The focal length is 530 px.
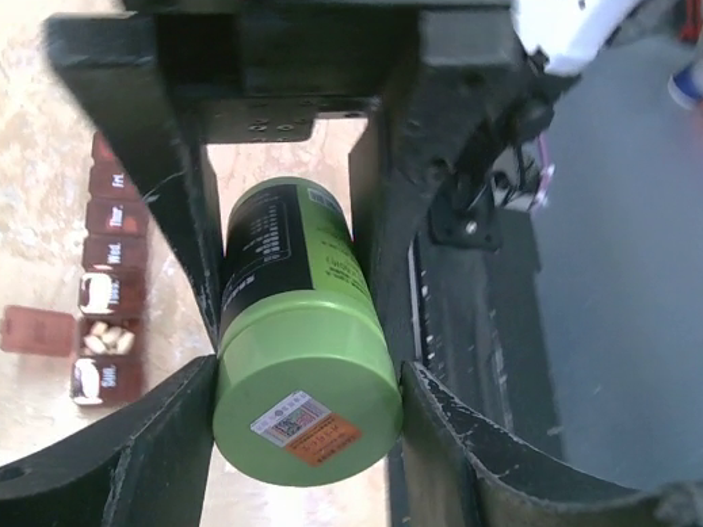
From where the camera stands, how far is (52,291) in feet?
1.12

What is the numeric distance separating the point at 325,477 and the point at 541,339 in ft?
1.17

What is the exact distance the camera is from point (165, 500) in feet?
0.32

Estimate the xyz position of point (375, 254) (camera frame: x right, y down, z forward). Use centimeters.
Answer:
(0.8, -0.3, 17.0)

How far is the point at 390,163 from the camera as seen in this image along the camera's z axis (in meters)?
0.15

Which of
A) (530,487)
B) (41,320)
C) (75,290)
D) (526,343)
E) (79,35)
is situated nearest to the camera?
(530,487)

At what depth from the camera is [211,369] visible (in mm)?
135

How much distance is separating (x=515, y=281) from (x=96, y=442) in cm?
43.4

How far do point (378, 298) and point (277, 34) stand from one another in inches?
3.60

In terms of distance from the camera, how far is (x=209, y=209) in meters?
0.16

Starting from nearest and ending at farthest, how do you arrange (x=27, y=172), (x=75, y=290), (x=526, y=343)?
(x=75, y=290) < (x=27, y=172) < (x=526, y=343)

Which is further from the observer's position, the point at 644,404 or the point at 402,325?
the point at 644,404

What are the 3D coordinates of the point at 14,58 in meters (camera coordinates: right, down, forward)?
(-0.263, -0.160, 0.408)

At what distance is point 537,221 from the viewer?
20.47 inches

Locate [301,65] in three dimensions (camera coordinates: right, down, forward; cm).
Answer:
(-1.3, -5.0, 13.6)

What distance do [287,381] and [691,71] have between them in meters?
0.77

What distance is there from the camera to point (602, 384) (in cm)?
45.8

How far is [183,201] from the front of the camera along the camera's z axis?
145mm

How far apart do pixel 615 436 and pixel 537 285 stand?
0.14 metres

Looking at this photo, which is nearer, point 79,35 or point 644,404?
point 79,35

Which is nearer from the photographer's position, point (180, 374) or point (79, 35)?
point (79, 35)

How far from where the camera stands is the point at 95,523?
0.221ft

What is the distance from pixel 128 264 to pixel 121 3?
0.862 ft
